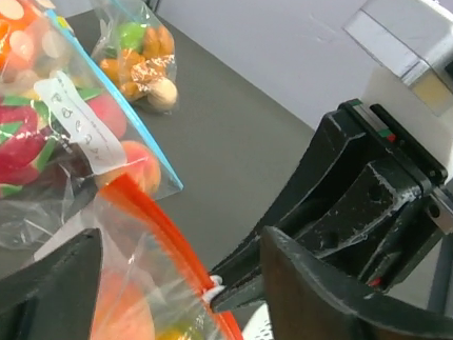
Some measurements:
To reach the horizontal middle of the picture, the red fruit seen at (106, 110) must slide right.
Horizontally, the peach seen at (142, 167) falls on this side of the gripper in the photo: left
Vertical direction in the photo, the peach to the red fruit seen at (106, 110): up.
